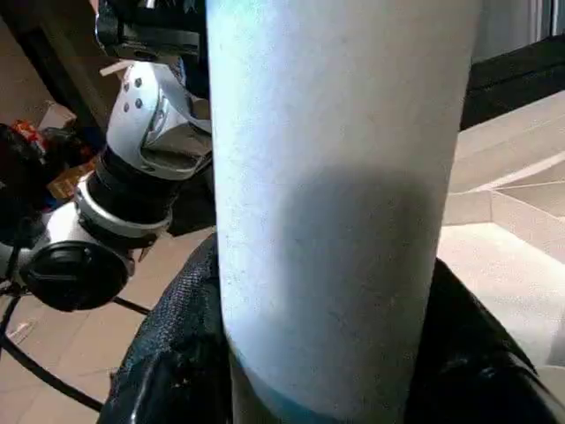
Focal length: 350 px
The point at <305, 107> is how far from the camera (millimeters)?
49 millimetres
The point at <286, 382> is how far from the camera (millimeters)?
67 millimetres
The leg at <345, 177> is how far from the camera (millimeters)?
52 millimetres
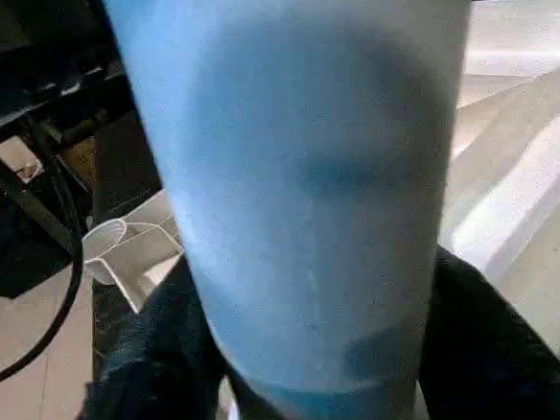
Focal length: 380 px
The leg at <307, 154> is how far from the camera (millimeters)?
45 millimetres
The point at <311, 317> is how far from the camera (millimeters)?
57 millimetres
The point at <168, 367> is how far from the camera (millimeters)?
62 millimetres
